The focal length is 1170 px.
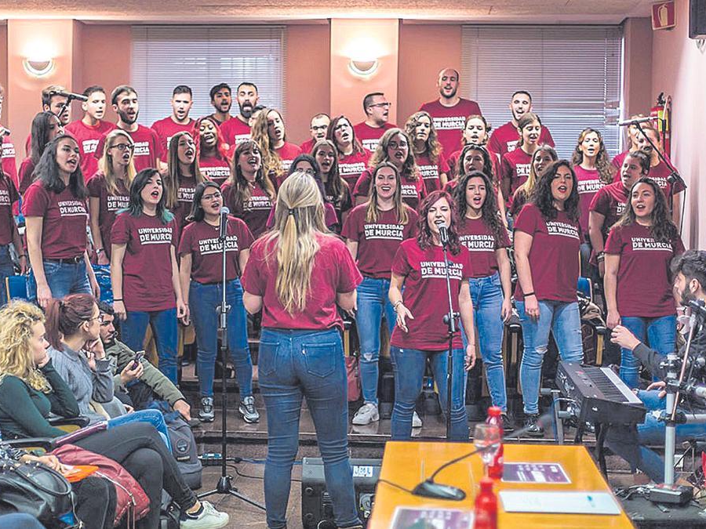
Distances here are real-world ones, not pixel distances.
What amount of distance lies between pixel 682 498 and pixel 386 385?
9.21 ft

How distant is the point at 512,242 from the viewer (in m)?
6.95

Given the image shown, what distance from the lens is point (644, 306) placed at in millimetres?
6763

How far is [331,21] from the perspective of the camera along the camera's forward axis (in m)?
11.3

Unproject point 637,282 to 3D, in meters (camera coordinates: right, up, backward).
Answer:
(1.64, -0.10, -6.80)

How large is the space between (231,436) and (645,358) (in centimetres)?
255

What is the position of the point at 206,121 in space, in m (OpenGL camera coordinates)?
(-1.03, 1.00, -8.17)

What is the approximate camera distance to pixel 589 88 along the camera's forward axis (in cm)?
1176

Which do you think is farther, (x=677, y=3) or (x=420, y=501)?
(x=677, y=3)

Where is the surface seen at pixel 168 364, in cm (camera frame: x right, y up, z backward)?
(-110, -59, -691)

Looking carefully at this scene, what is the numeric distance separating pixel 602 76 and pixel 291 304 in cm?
758

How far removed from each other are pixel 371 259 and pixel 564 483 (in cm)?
319

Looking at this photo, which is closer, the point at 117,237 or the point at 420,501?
the point at 420,501

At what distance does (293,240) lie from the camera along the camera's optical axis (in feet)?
16.4

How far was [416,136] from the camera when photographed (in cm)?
823

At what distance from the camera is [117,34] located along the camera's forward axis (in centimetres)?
1186

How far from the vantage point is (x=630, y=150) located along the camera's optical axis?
28.1 feet

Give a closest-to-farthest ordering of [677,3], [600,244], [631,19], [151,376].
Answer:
[151,376]
[600,244]
[677,3]
[631,19]

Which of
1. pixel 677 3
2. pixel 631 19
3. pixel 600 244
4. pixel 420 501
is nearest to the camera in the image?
pixel 420 501

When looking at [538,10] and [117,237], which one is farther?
[538,10]

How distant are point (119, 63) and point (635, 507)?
27.7 feet

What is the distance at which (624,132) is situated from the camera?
11.5 metres

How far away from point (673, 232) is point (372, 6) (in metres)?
4.34
